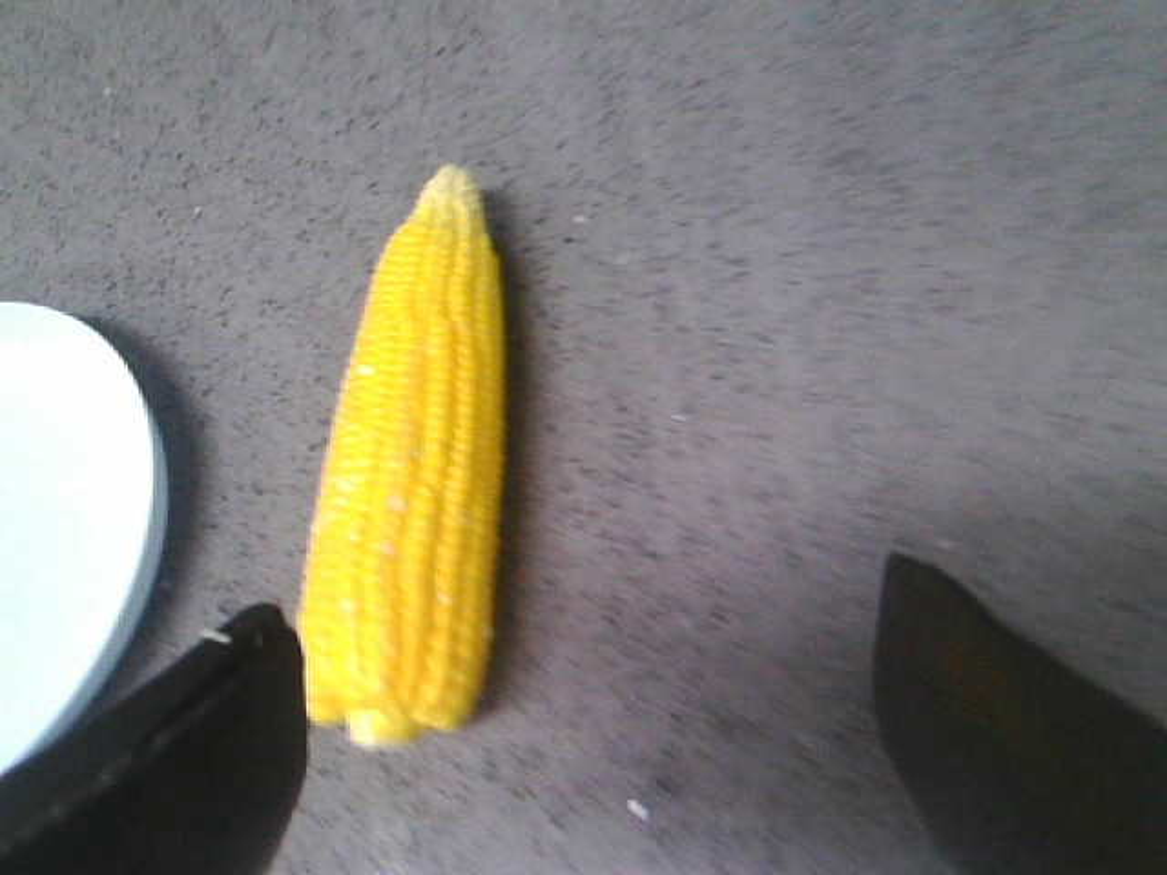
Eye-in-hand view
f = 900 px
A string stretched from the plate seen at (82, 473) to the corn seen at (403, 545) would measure 16cm.
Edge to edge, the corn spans 5cm.
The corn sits 24cm from the camera.
